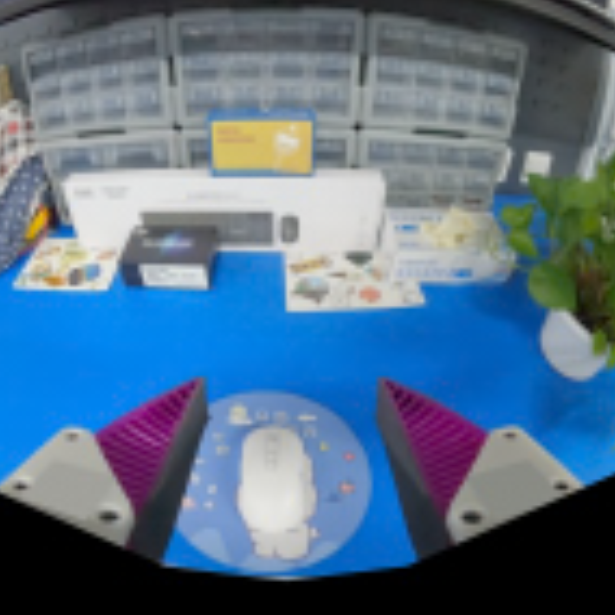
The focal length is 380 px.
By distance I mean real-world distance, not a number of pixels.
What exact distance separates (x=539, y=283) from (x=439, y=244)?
0.192 metres

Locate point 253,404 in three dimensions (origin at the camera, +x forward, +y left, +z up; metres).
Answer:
(0.428, 0.061, -0.115)

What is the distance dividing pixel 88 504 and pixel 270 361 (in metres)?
0.408

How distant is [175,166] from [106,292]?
0.236m

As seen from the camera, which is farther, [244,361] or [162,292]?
[162,292]

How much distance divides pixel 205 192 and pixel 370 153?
0.271 m

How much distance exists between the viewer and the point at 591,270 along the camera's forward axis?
1.331ft

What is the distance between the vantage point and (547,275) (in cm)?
37.5

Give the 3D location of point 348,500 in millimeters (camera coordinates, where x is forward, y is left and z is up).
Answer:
(351, -44, -200)

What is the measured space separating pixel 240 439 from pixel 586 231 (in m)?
0.464

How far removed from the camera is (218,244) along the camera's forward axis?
0.609m

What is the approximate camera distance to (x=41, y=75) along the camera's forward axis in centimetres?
42.3

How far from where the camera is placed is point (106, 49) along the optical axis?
414 millimetres

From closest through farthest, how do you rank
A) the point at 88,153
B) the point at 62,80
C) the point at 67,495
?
the point at 67,495, the point at 62,80, the point at 88,153

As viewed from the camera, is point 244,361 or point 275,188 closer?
point 244,361

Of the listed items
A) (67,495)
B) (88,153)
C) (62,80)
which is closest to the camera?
(67,495)

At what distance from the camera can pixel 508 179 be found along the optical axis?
0.780m

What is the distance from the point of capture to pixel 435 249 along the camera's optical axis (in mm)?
543

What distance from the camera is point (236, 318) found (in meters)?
0.525

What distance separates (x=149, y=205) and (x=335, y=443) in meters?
0.445

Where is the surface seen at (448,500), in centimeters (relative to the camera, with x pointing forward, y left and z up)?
(8.1, -3.5, -5.0)

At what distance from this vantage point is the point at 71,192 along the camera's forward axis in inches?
20.64

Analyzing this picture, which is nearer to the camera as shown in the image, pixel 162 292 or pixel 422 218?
pixel 162 292
